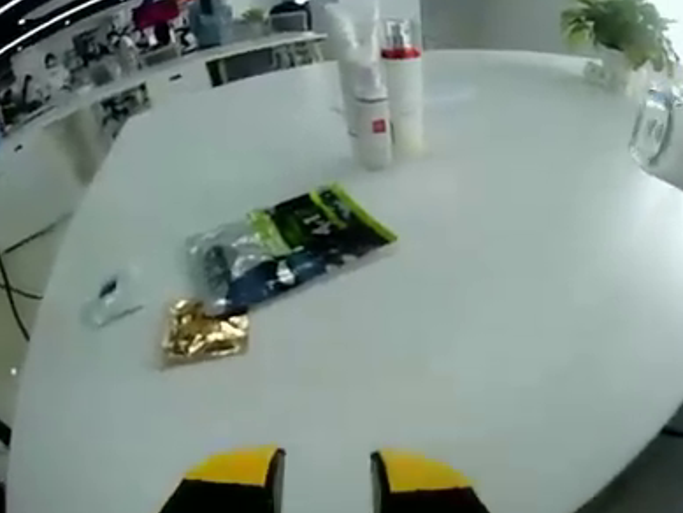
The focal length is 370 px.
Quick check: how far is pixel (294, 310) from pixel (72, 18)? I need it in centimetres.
635.0 centimetres
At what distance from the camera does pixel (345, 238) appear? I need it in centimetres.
30.3 centimetres
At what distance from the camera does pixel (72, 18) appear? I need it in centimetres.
360.0 centimetres
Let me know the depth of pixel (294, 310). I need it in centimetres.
25.2 centimetres
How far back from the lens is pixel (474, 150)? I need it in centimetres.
43.0 centimetres
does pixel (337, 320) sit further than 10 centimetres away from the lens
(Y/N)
Y
